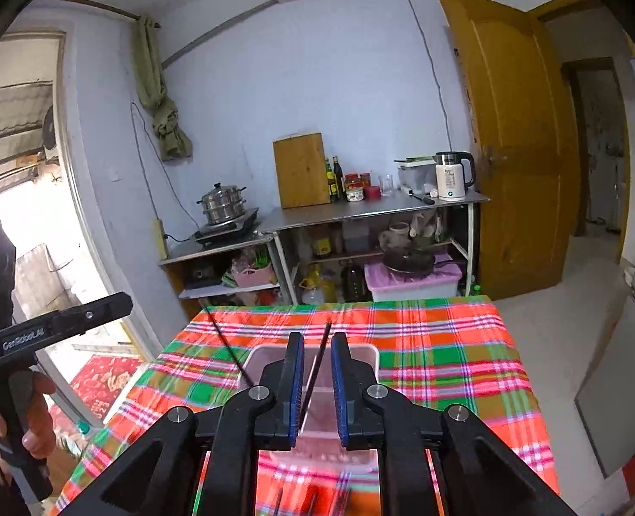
Q: Check whether the spot at pixel (476, 385) lies at a greater depth than the spot at pixel (476, 342).
A: no
Q: Find the depth of the spot at pixel (434, 337). Say it as you would aloud.
A: forty-three centimetres
Q: Need depth of the spot at pixel (445, 81) from the camera. Say it as you would aloud.
A: one hundred twenty-six centimetres
Q: Camera-to-spot at pixel (394, 278) range? Say it as you would aloud.
A: one hundred thirty-nine centimetres
Q: how far away is the spot at pixel (373, 90) from the camera in this shot
Say it as you would aloud.
A: one hundred thirty-six centimetres
Q: What is the Euclidean distance between the spot at pixel (434, 337) and the spot at pixel (113, 378)? Say it as you would aloud.
A: two hundred nine centimetres
Q: How far off is the spot at pixel (113, 378) from whoever took this picture? Say it as you would aloud.
A: one hundred thirty-six centimetres
